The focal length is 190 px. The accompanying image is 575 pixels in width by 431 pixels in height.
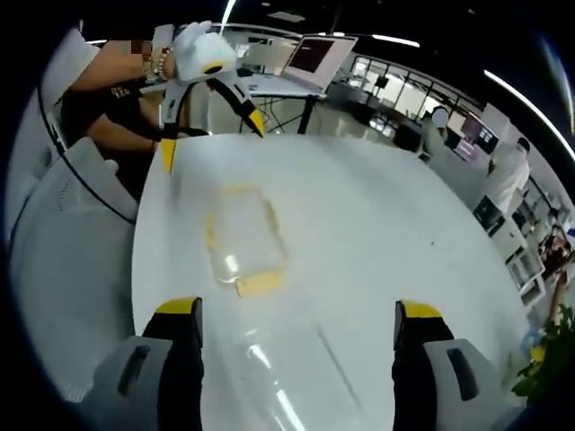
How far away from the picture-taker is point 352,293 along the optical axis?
0.250 m

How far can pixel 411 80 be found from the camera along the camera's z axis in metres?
3.126

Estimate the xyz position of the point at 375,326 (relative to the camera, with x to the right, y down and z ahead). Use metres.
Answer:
(0.113, 0.151, 0.219)

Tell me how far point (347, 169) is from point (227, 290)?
429 mm

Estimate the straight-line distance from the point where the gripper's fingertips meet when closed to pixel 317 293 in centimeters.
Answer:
12.1

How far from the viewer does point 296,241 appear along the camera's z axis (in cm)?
29.1

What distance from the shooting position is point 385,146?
793 mm

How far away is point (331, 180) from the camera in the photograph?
433mm

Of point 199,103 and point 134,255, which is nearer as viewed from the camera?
point 134,255

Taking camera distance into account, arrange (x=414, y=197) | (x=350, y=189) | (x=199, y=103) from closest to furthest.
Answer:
(x=350, y=189), (x=414, y=197), (x=199, y=103)

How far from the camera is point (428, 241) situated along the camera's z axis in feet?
1.245

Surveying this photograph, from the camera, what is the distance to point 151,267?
197 millimetres

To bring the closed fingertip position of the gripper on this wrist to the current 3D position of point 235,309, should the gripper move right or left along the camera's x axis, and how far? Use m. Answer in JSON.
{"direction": "left", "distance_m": 0.082}

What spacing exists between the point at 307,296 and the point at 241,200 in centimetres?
19.3

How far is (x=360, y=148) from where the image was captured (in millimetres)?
656

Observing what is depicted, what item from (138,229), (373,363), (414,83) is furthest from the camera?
(414,83)

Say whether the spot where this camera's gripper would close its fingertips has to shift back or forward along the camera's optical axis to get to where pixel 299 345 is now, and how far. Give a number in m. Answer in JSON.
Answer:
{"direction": "forward", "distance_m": 0.059}

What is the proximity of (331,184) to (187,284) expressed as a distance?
1.144 ft

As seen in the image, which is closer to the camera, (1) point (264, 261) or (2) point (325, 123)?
(1) point (264, 261)

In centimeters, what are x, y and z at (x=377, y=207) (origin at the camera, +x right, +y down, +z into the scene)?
(18.9, -2.5, 40.9)

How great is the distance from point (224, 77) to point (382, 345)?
1.448 feet

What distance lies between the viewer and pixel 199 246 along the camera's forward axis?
241 mm

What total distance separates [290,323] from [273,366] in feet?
0.193

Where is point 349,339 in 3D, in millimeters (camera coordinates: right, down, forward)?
(70, 155, 201)

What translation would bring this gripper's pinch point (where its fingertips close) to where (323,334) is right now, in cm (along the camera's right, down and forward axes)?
(2.4, 8.7, 7.3)

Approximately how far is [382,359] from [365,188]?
1.266 feet

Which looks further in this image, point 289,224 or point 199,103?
point 199,103
